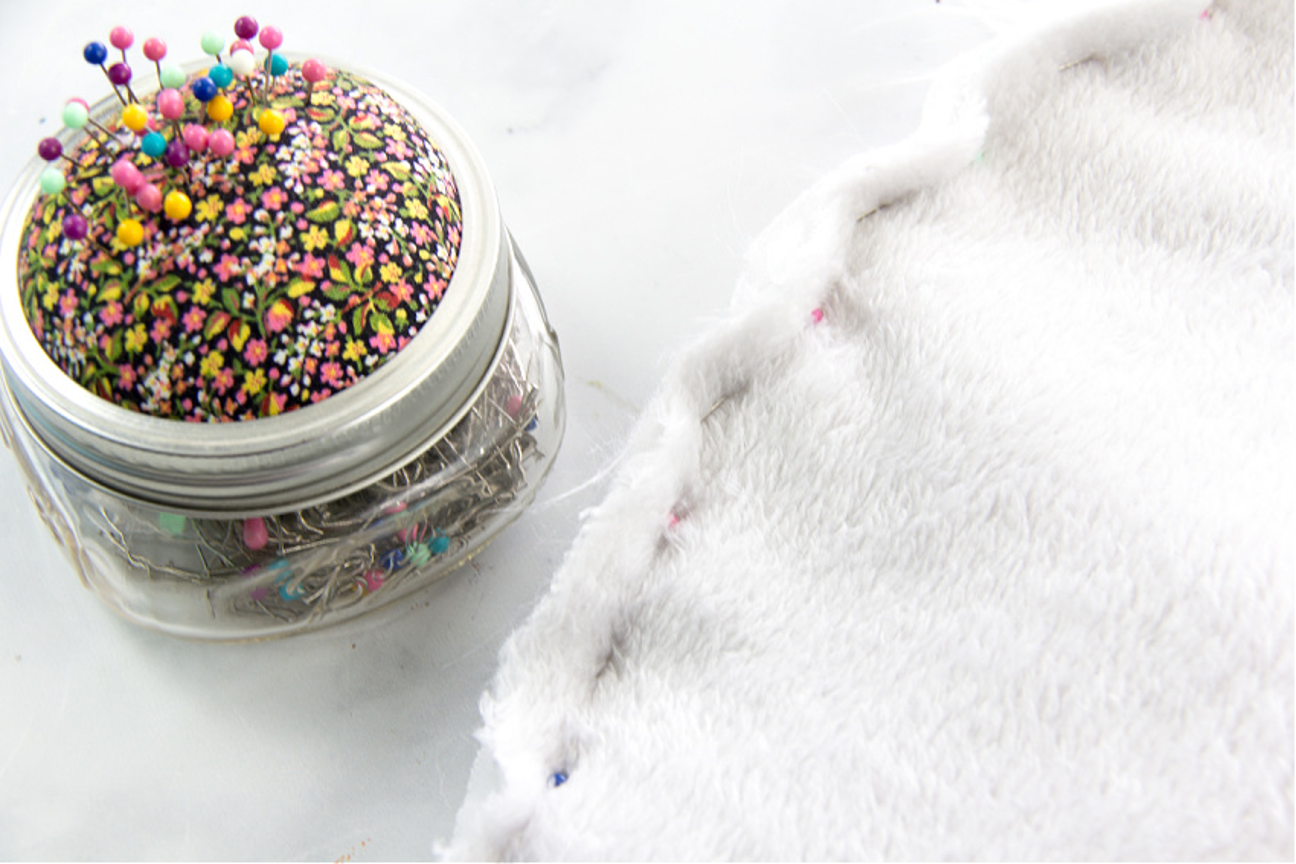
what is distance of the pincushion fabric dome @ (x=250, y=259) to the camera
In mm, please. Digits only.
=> 206
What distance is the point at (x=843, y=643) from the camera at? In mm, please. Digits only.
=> 227
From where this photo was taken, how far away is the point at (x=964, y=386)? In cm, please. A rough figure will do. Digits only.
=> 24
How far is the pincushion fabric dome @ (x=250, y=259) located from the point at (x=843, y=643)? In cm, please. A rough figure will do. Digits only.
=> 12
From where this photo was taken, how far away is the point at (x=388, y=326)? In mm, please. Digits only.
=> 211
